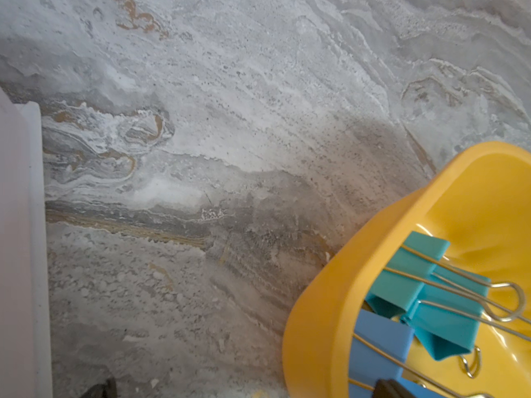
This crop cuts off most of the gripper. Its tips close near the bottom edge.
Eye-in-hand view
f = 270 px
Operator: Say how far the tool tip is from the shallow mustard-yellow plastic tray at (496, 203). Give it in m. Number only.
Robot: 0.145
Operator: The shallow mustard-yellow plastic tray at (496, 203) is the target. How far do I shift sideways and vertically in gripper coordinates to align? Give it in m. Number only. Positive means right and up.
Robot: (0.124, 0.039)
